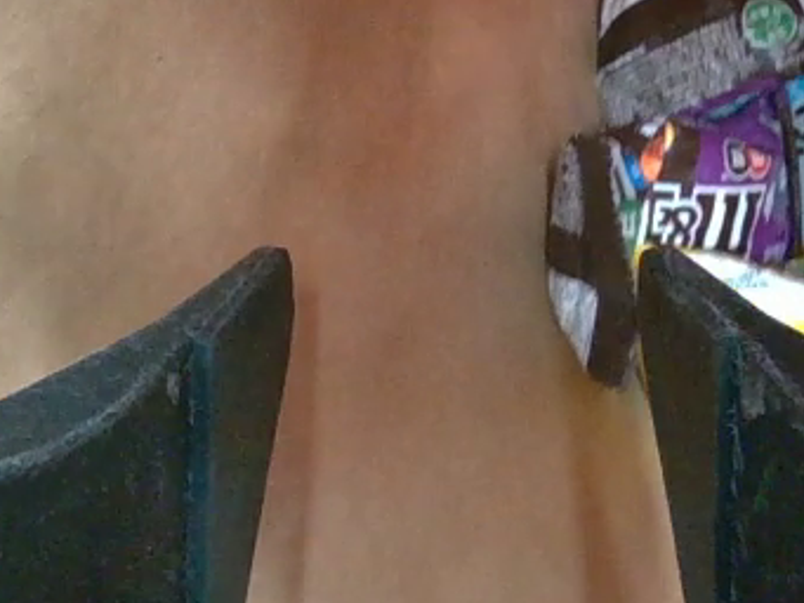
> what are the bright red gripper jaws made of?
the jaws are black, not red
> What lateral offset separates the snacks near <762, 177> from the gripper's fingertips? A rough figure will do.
0.09 m right
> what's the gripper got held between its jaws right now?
nothing, it's empty
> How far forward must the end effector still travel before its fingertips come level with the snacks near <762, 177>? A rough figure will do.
0.09 m
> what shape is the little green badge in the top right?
round
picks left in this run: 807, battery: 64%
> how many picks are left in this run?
there are 807 picks left in this run.
